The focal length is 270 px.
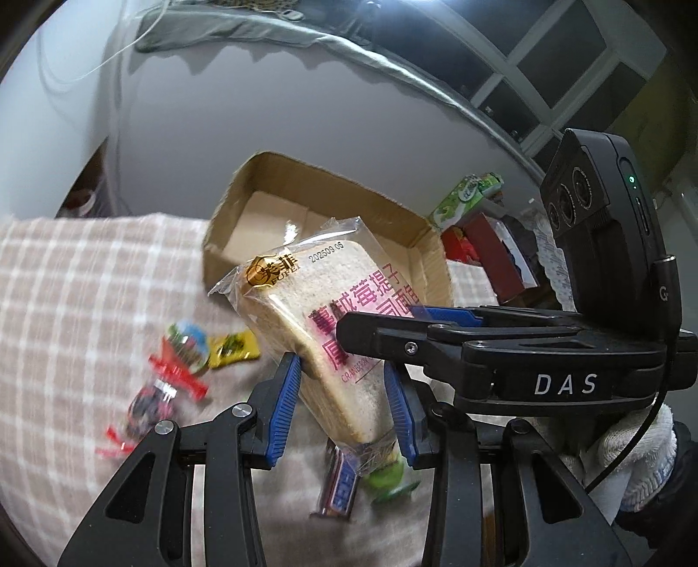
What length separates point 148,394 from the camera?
0.14 meters

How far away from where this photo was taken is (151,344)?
0.599 ft

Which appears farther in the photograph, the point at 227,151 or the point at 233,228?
the point at 227,151

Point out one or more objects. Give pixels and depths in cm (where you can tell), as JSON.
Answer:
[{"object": "checked tablecloth", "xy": [87, 305]}, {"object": "dark red box", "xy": [493, 257], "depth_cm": 79.4}, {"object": "yellow packet", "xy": [230, 346], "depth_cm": 21.1}, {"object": "open cardboard box", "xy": [227, 257], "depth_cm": 18.7}, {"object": "green packet", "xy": [467, 196], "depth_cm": 82.6}]

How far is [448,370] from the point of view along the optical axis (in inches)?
2.90

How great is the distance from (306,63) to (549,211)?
57.6cm

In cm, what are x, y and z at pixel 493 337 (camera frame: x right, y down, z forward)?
(5.0, 1.6, 7.9)

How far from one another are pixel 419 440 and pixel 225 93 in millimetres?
674

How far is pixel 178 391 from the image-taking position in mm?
177

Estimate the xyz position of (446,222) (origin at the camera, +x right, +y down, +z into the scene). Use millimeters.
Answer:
(374, -248, 917)

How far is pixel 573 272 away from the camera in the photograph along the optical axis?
0.340 feet

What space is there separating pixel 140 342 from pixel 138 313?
0.03 meters

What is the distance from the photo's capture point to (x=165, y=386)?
0.529ft

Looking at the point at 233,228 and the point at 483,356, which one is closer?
the point at 483,356

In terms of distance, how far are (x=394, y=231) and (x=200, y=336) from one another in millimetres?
285

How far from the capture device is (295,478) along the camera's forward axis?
181 millimetres

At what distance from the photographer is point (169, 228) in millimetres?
241
